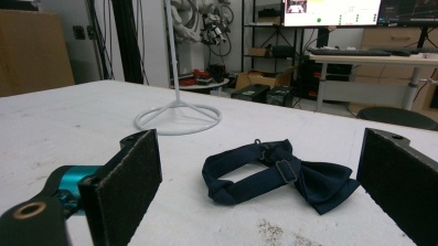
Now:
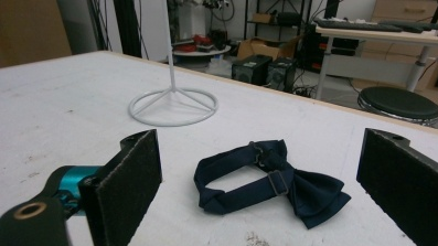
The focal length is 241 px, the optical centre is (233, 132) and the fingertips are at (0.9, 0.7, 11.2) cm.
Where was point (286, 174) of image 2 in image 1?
[294, 164]
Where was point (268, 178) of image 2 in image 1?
[276, 167]
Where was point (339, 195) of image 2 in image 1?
[348, 181]
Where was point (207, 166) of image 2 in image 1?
[214, 161]
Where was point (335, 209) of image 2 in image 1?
[346, 194]
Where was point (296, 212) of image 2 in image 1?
[306, 199]
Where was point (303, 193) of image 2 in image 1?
[312, 182]
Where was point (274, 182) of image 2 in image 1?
[282, 170]
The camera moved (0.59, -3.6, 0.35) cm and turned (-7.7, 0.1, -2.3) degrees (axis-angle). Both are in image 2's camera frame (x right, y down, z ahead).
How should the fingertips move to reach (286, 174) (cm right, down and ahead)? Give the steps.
Match in image 1: (294, 164)
Lens distortion: small
With the camera's turn undone = (294, 164) rotated by (7.7, -0.1, 2.3) degrees = (292, 134)
Disparity in y = 134 - 174 = -40 px
Pixels from centre = 134 - 132 = 2 px
Depth = (focal length · move down - pixels from centre · move ahead) / disparity = (241 · (-3.6) - 2 · 0.35) / (-40) = (-867.6 - 0.7) / (-40) = -868.3 / (-40) = 21.7 cm
Right of the camera = (x - centre x) · depth / focal length = (286 - 233) · 21.7 / 241 = 4.8 cm
Down from the camera = (y - centre y) · depth / focal length = (174 - 132) · 21.7 / 241 = 3.8 cm
From the fingertips = (right, down, depth) - fingertips = (4.8, 3.8, 21.7) - (0.9, 0.7, 11.2) = (3.9, 3.1, 10.5) cm
Between the fingers? no
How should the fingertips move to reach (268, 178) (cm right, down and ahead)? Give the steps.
Match in image 1: (276, 167)
Lens distortion: small
With the camera's turn undone = (276, 167) rotated by (7.7, -0.1, 2.3) degrees = (274, 136)
Disparity in y = 136 - 178 = -42 px
Pixels from centre = 136 - 132 = 4 px
Depth = (focal length · move down - pixels from centre · move ahead) / disparity = (241 · (-3.6) - 4 · 0.35) / (-42) = (-867.6 - 1.4) / (-42) = -869 / (-42) = 20.7 cm
Right of the camera = (x - centre x) · depth / focal length = (268 - 233) · 20.7 / 241 = 3.0 cm
Down from the camera = (y - centre y) · depth / focal length = (178 - 132) · 20.7 / 241 = 4.0 cm
From the fingertips = (right, down, depth) - fingertips = (3.0, 4.0, 20.7) - (0.9, 0.7, 11.2) = (2.1, 3.3, 9.5) cm
Between the fingers? no
